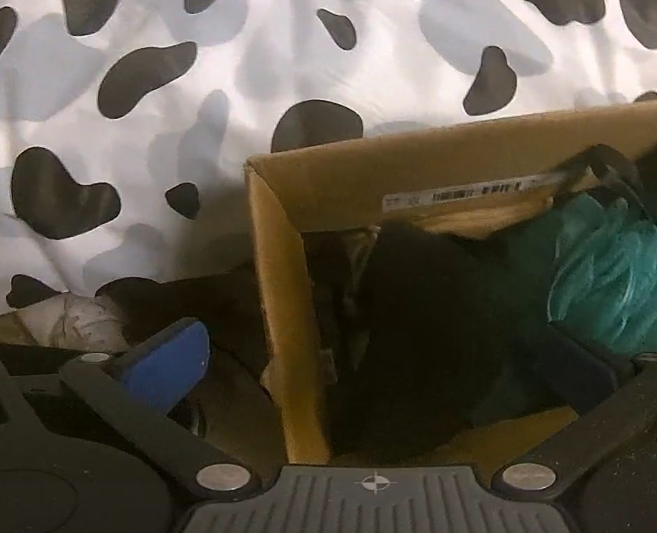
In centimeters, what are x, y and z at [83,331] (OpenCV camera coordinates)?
(-18.0, 5.1, 35.0)

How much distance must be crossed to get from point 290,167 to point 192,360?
125 mm

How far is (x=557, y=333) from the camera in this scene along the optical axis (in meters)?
0.122

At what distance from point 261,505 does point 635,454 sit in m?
0.052

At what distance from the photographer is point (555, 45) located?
269mm

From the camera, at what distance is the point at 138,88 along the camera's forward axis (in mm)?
259

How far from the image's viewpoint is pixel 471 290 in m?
0.256

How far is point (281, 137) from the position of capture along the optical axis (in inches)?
10.61

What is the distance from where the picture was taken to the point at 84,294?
1.089ft

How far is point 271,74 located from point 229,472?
237 millimetres

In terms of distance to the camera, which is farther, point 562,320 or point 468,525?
point 562,320

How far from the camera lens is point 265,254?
21.7 centimetres

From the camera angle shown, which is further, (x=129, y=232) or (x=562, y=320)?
(x=129, y=232)

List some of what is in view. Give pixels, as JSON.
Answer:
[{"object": "teal mesh bath pouf", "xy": [623, 277]}, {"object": "open brown cardboard box", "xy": [281, 271]}]

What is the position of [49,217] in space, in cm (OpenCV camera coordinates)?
(-17.1, -2.5, 28.2)

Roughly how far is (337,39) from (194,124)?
0.091 m

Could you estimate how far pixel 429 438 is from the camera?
0.236 m

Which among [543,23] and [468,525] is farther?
[543,23]
